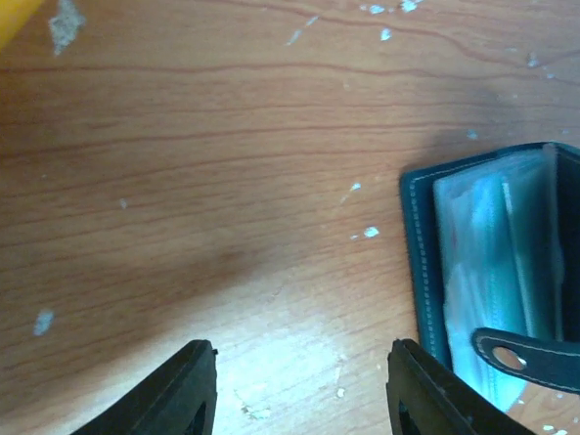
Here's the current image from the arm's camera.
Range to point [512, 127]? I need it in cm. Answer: Roughly 17.8 cm.
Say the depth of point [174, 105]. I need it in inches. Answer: 4.1 in or so.
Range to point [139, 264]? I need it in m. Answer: Maybe 0.103 m.
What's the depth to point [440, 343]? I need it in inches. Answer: 6.0 in from the camera.
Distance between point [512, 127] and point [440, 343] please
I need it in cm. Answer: 10.6 cm
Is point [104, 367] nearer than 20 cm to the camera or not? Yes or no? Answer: yes
